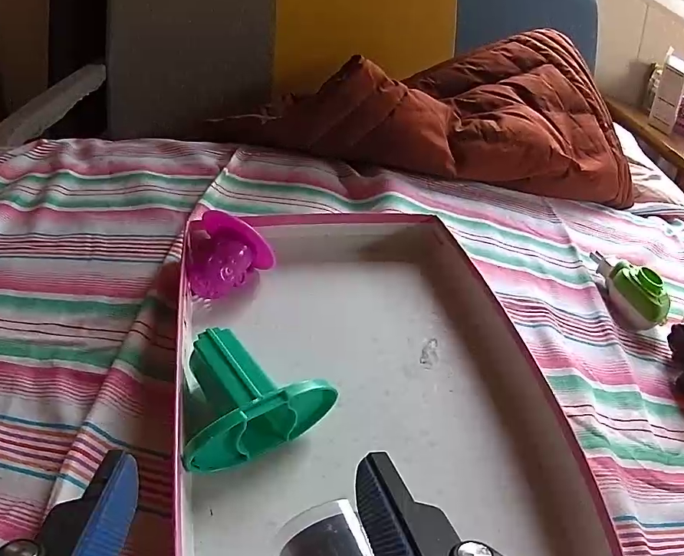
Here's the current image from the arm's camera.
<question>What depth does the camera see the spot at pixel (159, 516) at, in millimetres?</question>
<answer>178 mm</answer>
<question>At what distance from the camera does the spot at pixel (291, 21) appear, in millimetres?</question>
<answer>875 mm</answer>
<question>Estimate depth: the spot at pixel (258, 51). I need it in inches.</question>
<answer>35.5 in</answer>
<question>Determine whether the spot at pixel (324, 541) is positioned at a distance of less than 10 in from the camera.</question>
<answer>yes</answer>
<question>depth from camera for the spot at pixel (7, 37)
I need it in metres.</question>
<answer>1.004 m</answer>
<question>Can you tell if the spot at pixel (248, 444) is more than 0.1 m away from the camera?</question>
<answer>yes</answer>
